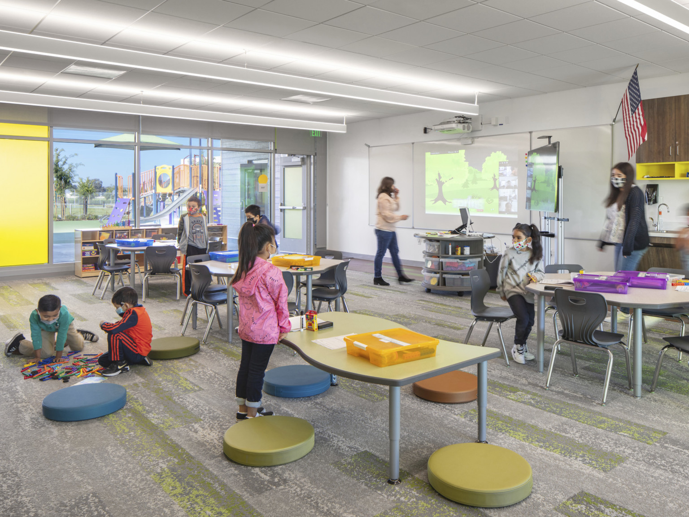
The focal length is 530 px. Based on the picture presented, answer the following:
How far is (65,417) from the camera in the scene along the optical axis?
3691 mm

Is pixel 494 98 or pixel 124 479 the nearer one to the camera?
pixel 124 479

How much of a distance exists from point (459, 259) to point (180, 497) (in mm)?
6362

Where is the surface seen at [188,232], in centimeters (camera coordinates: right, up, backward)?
(-214, 35, -732)

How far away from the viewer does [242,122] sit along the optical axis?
998cm

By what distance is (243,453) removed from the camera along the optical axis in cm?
307

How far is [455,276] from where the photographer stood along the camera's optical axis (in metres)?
8.40

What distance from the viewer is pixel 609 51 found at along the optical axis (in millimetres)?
6520

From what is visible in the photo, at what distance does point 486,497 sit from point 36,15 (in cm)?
577

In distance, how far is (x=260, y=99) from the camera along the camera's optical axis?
9.59 m

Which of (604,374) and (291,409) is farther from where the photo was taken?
(604,374)

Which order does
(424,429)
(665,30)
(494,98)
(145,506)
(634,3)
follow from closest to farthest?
(145,506) < (424,429) < (634,3) < (665,30) < (494,98)

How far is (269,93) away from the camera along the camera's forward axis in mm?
8992

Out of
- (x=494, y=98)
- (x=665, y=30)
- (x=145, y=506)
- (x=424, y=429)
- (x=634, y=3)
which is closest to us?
(x=145, y=506)

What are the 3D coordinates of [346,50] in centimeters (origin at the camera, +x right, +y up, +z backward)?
(3, 253, -647)

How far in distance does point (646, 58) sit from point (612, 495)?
611 cm

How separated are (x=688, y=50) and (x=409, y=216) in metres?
6.42

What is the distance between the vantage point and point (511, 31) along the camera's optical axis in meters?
5.71

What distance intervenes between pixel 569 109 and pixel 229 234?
795 cm

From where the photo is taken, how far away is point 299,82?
6.95 metres

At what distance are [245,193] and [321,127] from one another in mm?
3235

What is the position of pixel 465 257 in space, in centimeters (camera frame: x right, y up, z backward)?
(191, 2, -839)

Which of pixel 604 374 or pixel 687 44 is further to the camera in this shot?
pixel 687 44
